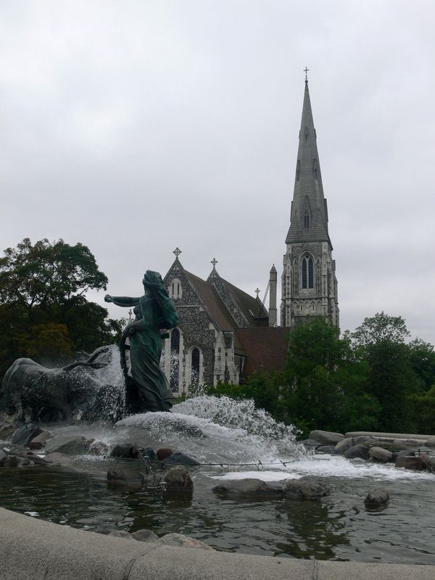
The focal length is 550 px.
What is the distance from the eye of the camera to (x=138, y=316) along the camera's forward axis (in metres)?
14.6

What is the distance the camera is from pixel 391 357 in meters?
36.6

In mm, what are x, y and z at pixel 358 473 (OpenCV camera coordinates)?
(2482, 3222, 9727)

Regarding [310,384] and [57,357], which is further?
[57,357]

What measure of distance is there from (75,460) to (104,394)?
4.33 metres

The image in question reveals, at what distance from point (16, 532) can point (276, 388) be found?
73.7ft

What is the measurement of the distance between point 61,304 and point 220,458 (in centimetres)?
2988

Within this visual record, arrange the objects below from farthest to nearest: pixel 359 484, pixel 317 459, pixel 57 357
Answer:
pixel 57 357 > pixel 317 459 > pixel 359 484

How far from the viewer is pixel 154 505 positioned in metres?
6.31

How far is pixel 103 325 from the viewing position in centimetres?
3934

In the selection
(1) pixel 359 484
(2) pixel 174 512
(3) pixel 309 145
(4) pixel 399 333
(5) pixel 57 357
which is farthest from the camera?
(3) pixel 309 145

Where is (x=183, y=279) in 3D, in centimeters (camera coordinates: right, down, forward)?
(-270, -84, 4419)

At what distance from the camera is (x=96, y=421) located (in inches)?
555

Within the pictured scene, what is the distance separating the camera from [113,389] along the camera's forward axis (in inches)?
563

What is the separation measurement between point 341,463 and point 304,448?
2.18 m

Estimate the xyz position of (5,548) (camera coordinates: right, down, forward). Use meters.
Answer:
(-1.27, 1.55, 3.32)

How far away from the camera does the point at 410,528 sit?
5621mm

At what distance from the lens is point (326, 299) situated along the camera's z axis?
58562 millimetres

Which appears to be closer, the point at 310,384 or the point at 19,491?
the point at 19,491

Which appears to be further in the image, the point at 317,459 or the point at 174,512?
the point at 317,459

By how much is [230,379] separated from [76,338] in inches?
444

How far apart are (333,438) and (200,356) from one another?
84.7 feet

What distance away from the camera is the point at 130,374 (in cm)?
1427
